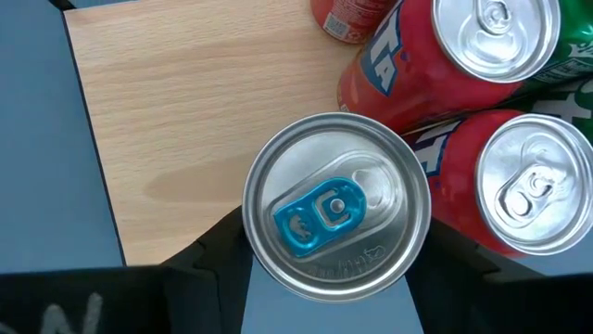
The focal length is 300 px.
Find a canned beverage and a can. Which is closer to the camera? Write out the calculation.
Canned beverage: at (336, 195), depth: about 8.8 cm
Can: at (451, 54), depth: about 11.4 cm
Compare the depths: 8.8 < 11.4
Answer: canned beverage
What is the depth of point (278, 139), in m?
0.091
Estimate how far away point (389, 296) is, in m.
0.279
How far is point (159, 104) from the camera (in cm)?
20.9
